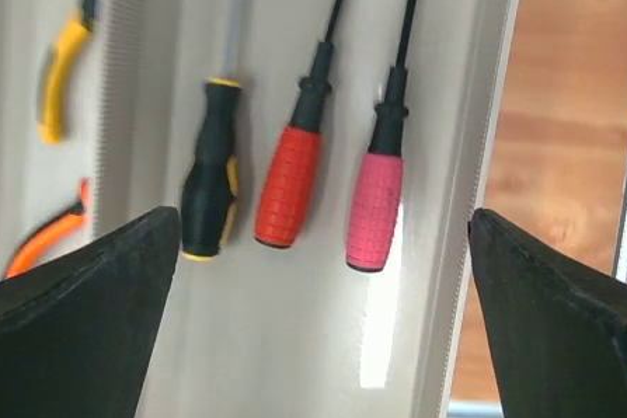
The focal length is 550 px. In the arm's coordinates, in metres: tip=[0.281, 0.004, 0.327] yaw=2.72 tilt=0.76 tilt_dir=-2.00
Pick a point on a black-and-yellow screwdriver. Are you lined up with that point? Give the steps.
Black-and-yellow screwdriver: at (212, 183)
Spot straight below the gripper: (331, 164)
Gap right in the image ≈ -0.053 m
Gap up in the image ≈ -0.005 m
Image right, in the arm's axes = (cos(yaw), sin(yaw)) = (cos(2.72), sin(2.72)) = (-0.912, 0.409)
Image up, in the arm's axes = (-sin(yaw), cos(yaw)) = (-0.409, -0.912)
Move = gap right * image right + gap up * image up = -0.053 * (-0.912, 0.409) + (-0.005) * (-0.409, -0.912) = (0.050, -0.017) m
Target = tip + move = (0.281, 0.004) + (0.050, -0.017) = (0.331, -0.013) m
Length of the move = sqrt(0.050^2 + (-0.017)^2) = 0.053 m
Lined up (within 0.02 m)? 0.053 >= 0.02, so no
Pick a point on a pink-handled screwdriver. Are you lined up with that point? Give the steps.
Pink-handled screwdriver: at (380, 181)
Spot straight below the gripper: (331, 164)
Gap right in the image ≈ 0.023 m
Gap up in the image ≈ -0.005 m
Image right, in the arm's axes = (cos(yaw), sin(yaw)) = (cos(2.72), sin(2.72)) = (-0.912, 0.409)
Image up, in the arm's axes = (-sin(yaw), cos(yaw)) = (-0.409, -0.912)
Move = gap right * image right + gap up * image up = 0.023 * (-0.912, 0.409) + (-0.005) * (-0.409, -0.912) = (-0.019, 0.014) m
Target = tip + move = (0.281, 0.004) + (-0.019, 0.014) = (0.262, 0.018) m
Length of the move = sqrt((-0.019)^2 + 0.014^2) = 0.024 m
Lined up (within 0.02 m)? 0.024 >= 0.02, so no
